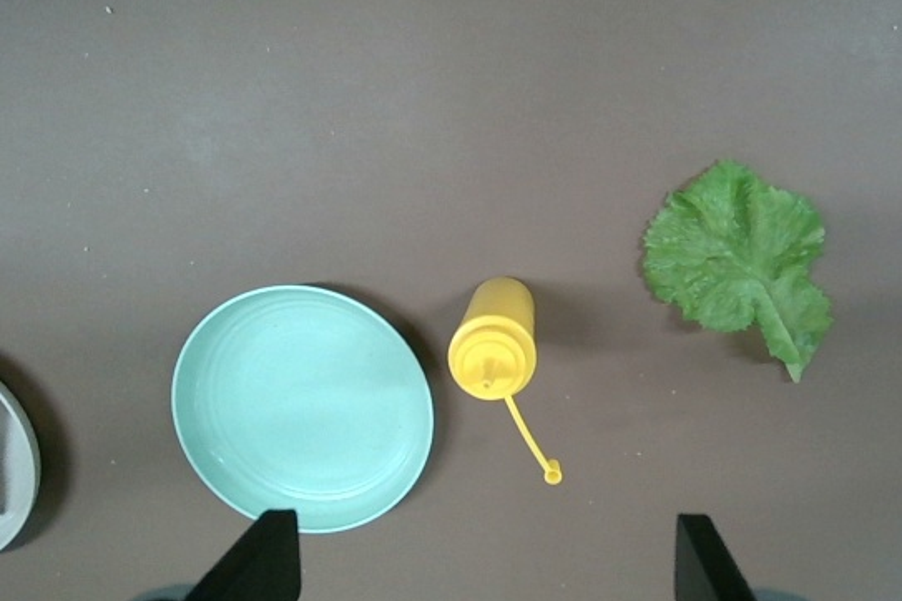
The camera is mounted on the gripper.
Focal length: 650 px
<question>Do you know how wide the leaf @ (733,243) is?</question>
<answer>roughly 14.2 centimeters</answer>
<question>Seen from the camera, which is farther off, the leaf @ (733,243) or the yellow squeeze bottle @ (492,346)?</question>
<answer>the leaf</answer>
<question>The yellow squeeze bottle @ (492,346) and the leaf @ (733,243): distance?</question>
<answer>roughly 21.5 centimeters</answer>
